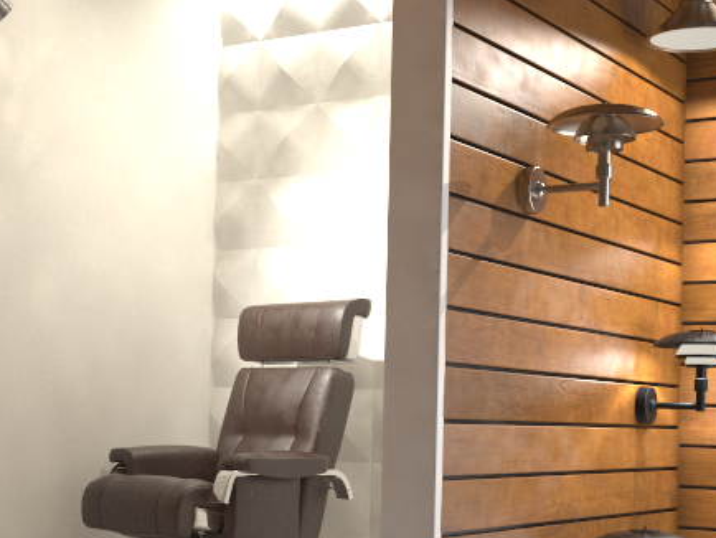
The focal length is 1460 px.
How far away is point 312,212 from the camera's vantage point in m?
5.65

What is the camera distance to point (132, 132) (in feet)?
17.8

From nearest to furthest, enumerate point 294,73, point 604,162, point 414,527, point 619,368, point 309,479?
point 414,527 → point 604,162 → point 619,368 → point 309,479 → point 294,73

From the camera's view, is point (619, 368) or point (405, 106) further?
point (619, 368)

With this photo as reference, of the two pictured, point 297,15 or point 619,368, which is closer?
point 619,368

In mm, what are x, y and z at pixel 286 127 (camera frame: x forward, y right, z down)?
(5717, -281, -543)

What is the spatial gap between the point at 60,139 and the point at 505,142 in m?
1.92

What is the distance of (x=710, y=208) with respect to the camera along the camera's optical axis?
492cm

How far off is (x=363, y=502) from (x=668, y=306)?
1.36 m

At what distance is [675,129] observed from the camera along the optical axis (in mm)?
4905

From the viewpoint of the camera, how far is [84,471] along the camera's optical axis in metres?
5.11

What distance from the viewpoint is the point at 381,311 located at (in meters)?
5.45

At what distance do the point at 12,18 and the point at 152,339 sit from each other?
1300 millimetres

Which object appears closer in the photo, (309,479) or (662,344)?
(662,344)

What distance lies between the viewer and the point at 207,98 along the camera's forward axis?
584 cm

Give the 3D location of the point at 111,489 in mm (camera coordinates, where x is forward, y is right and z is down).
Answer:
(4705, -807, 720)

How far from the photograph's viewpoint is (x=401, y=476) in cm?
344

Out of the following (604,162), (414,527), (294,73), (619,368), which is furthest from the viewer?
(294,73)

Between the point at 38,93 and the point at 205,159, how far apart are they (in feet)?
3.18

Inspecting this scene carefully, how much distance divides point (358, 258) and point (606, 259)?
4.46 feet

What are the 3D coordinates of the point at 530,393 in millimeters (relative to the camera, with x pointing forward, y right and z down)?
(3864, 449, 328)

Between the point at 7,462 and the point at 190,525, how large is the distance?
2.42 feet

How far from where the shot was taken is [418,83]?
11.6 ft
